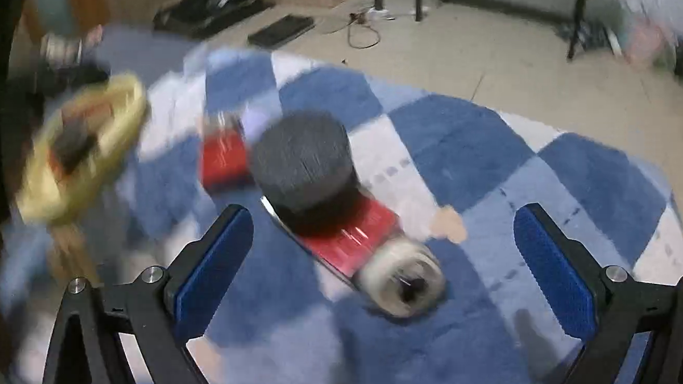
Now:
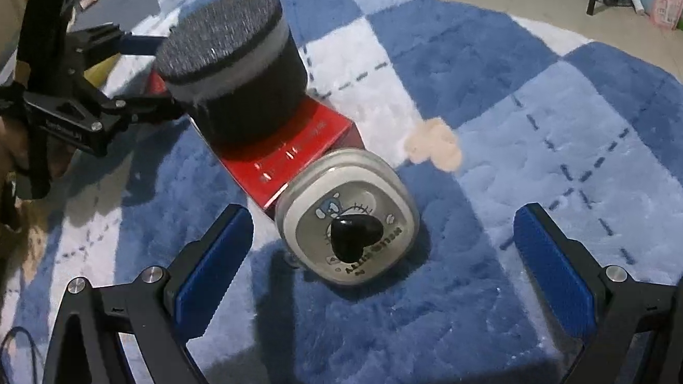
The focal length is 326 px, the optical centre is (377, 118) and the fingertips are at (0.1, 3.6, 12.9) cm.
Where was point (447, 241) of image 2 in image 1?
[461, 286]
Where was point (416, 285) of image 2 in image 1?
[444, 313]
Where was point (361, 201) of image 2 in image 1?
[416, 270]
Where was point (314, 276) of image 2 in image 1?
[379, 313]
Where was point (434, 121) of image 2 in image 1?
[446, 208]
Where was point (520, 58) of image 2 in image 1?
[506, 156]
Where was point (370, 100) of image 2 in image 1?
[400, 192]
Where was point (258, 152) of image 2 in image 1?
[331, 235]
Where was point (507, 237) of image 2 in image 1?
[496, 282]
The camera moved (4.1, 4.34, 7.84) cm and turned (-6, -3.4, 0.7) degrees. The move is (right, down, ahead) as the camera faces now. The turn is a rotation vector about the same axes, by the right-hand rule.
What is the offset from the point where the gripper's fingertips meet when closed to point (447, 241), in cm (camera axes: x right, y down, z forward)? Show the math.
Match in image 1: (461, 286)
Lens distortion: too large to triangulate
Depth ≈ 12.9 cm
Right of the camera ≈ 3.0 cm
Down from the camera ≈ 5.2 cm
Offset = (right, down, depth) - fingertips = (3.0, 5.2, 12.9) - (0.1, 3.6, 12.9) = (2.9, 1.6, 0.0) cm
Is that point where the fingertips would close? maybe
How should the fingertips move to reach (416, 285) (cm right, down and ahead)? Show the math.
Match in image 1: (444, 313)
Lens distortion: too large to triangulate
Depth ≈ 11.9 cm
Right of the camera ≈ 1.6 cm
Down from the camera ≈ 6.7 cm
Offset = (right, down, depth) - fingertips = (1.6, 6.7, 11.9) - (0.1, 3.6, 12.9) = (1.5, 3.1, -1.0) cm
Is that point where the fingertips would close? no
